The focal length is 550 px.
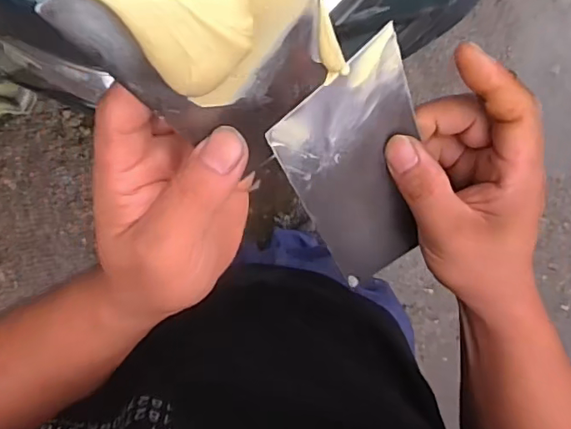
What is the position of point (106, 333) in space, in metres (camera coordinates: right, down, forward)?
(-0.089, 0.059, 0.273)

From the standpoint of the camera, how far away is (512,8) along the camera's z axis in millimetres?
1332

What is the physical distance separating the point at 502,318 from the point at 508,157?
0.100m

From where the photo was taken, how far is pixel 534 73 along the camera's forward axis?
4.536ft

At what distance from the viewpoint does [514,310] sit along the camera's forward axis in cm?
31.1

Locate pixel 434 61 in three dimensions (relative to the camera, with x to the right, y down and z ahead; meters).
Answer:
(0.360, -0.369, 1.321)

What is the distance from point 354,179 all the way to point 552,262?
1.367 metres

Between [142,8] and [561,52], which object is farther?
[561,52]

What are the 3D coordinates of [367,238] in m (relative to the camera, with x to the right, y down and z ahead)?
(0.047, 0.014, 0.315)

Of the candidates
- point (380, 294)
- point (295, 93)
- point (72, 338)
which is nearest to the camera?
point (295, 93)

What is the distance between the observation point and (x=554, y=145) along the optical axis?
1.443m

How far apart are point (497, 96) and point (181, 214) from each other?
0.514 feet

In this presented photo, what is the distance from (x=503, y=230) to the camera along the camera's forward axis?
0.277m

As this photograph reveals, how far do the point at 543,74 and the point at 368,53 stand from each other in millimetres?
1333

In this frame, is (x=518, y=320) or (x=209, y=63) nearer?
(x=209, y=63)

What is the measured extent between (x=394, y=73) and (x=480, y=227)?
8.9cm

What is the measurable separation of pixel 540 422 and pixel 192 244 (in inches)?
10.15

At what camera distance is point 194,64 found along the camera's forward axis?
168 mm

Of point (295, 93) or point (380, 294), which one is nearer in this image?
point (295, 93)

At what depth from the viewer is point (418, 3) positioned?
2.250 ft

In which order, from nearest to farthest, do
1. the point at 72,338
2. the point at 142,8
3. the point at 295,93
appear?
the point at 142,8
the point at 295,93
the point at 72,338

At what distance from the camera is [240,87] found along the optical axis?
211 millimetres

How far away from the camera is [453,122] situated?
11.25 inches
